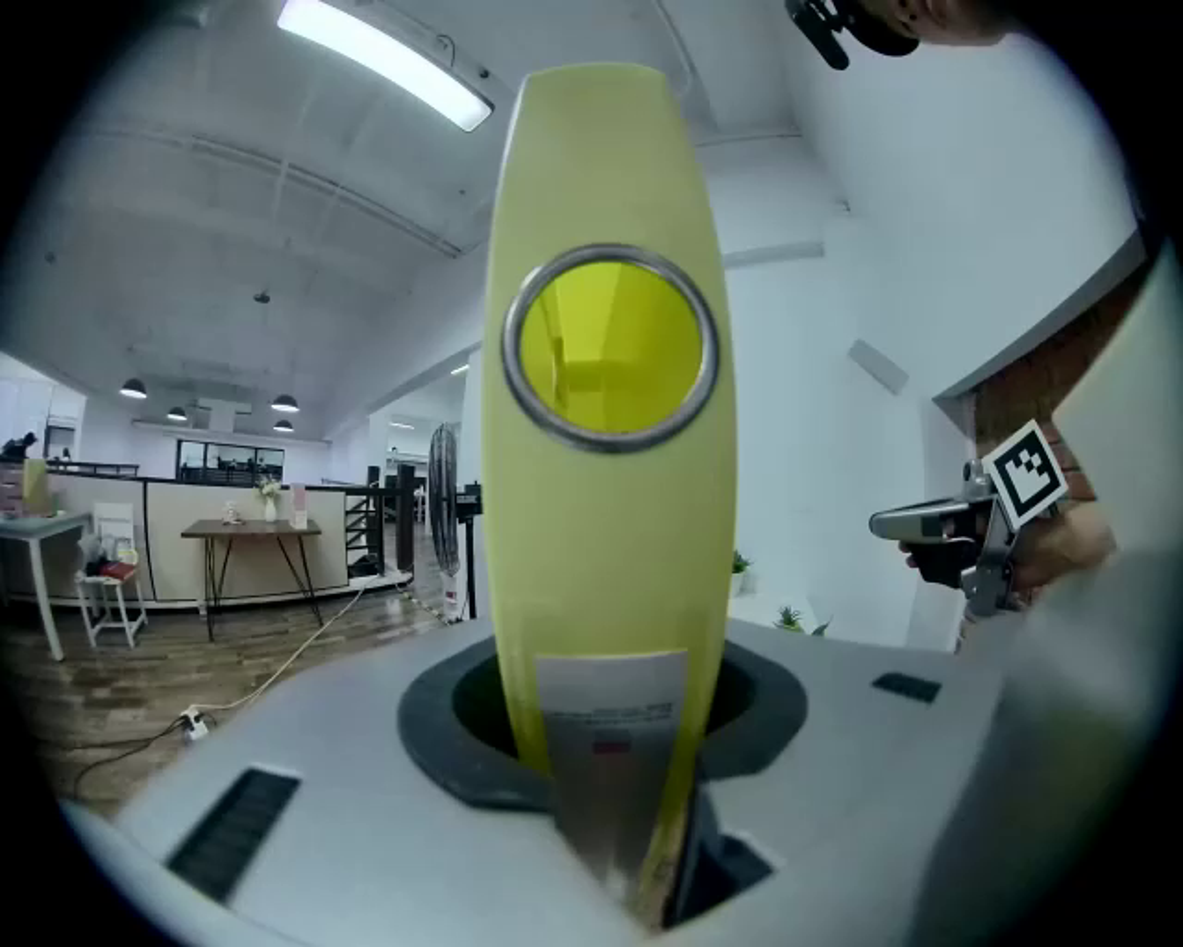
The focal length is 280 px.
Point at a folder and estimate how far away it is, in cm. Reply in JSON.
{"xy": [601, 553], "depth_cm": 6.2}
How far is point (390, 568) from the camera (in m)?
2.571
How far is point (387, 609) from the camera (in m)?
1.904
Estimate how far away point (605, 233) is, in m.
0.060
